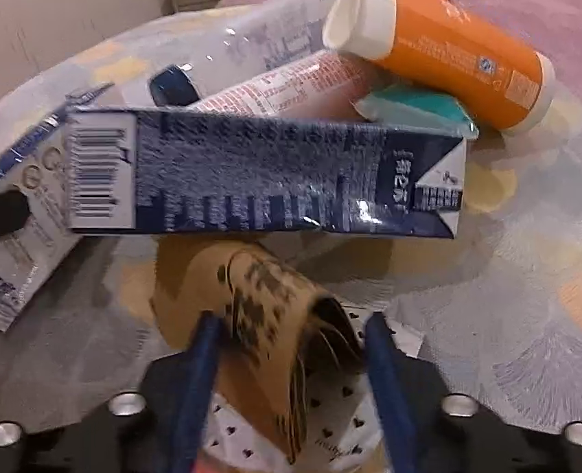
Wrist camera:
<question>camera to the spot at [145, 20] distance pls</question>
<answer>1761 mm</answer>
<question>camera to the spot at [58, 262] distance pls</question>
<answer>181 mm</answer>
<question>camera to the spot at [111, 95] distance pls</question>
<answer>193 mm</answer>
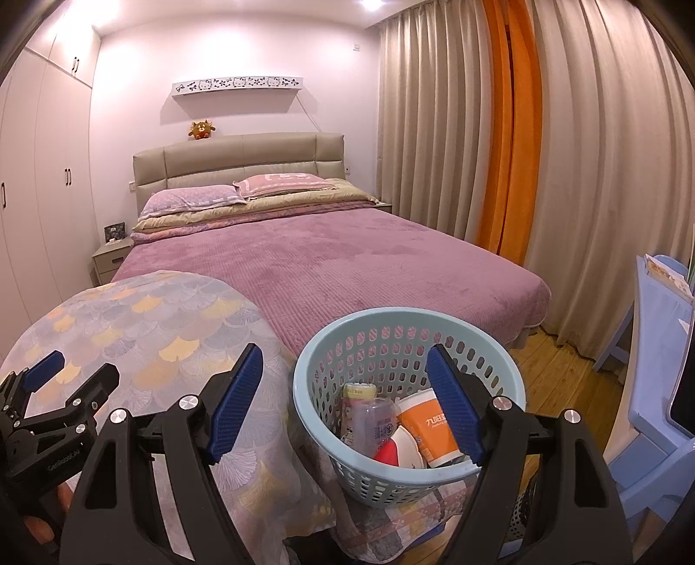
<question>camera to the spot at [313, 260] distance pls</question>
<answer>1001 mm</answer>
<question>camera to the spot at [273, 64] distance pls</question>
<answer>1763 mm</answer>
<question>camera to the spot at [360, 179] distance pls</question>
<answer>2661 mm</answer>
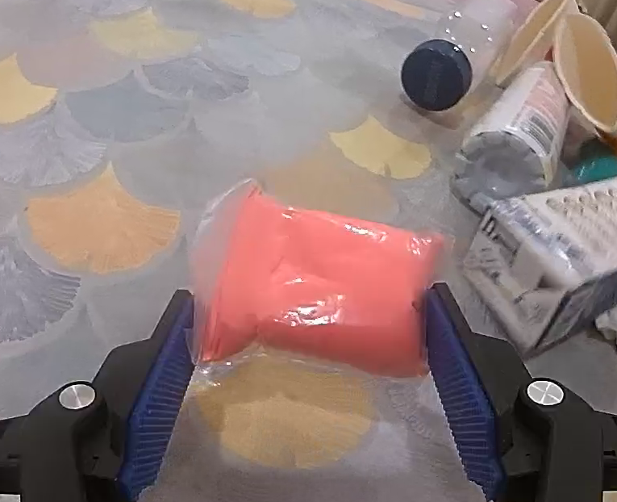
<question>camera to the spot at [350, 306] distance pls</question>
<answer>120 mm</answer>
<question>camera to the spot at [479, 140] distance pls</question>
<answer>222 mm</answer>
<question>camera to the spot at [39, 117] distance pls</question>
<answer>193 mm</answer>
